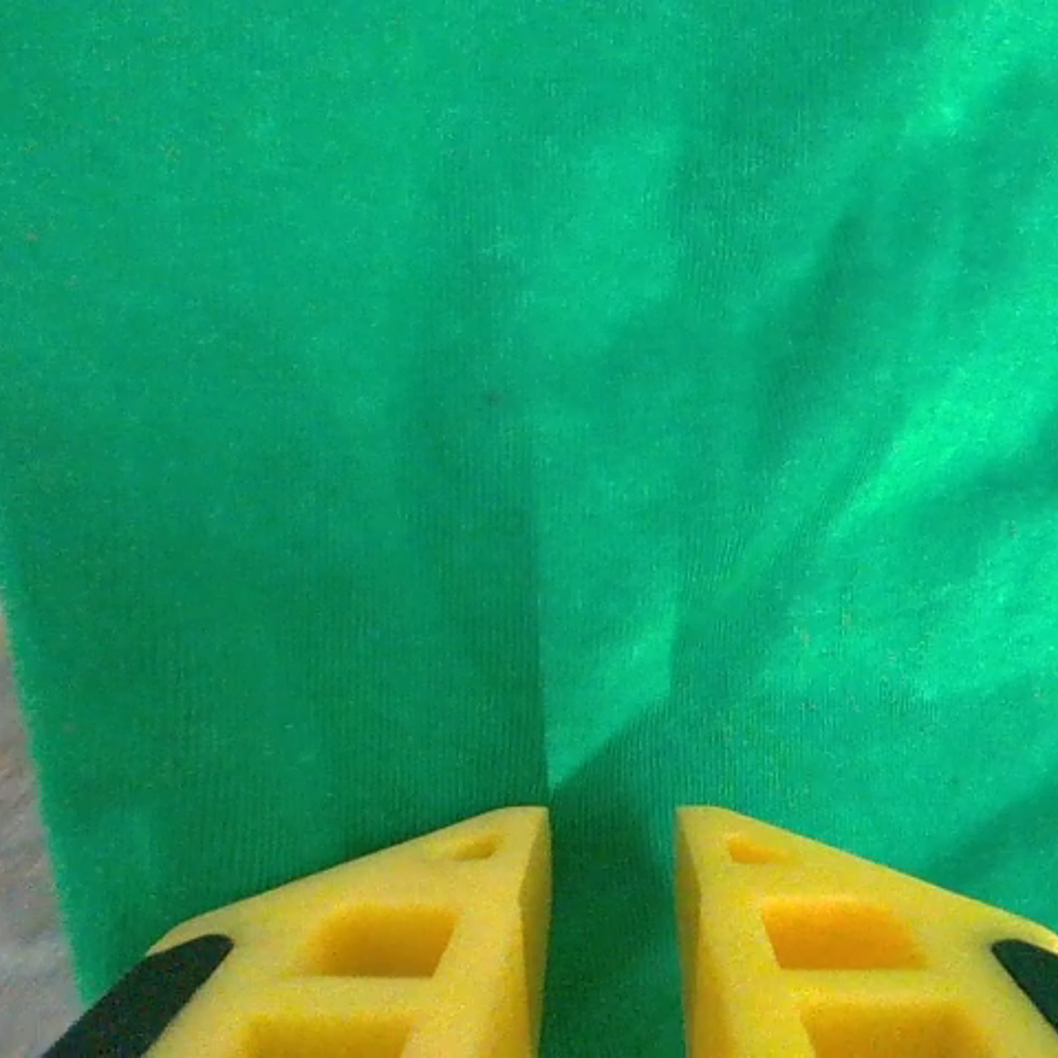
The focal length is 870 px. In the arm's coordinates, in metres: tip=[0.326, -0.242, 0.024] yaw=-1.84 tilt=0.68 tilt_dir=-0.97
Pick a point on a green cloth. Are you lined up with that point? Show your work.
Green cloth: pixel (611, 413)
Where the gripper would land, going straight down: (592, 843)
Gap right in the picture ≈ 0.002 m
Gap up in the picture ≈ 0.048 m
Picture right, in the arm's axes = (cos(yaw), sin(yaw)) = (cos(-1.84), sin(-1.84)) = (-0.266, -0.964)
Picture up, in the arm's axes = (-sin(yaw), cos(yaw)) = (0.964, -0.266)
Move = gap right × picture right + gap up × picture up = 0.002 × (-0.266, -0.964) + 0.048 × (0.964, -0.266) = (0.046, -0.015) m
Target = tip + move = (0.326, -0.242) + (0.046, -0.015) = (0.372, -0.257) m
Distance to move = √(0.046² + (-0.015)²) = 0.048 m
Lined up (within 0.02 m)? 0.048 ≥ 0.02, so no
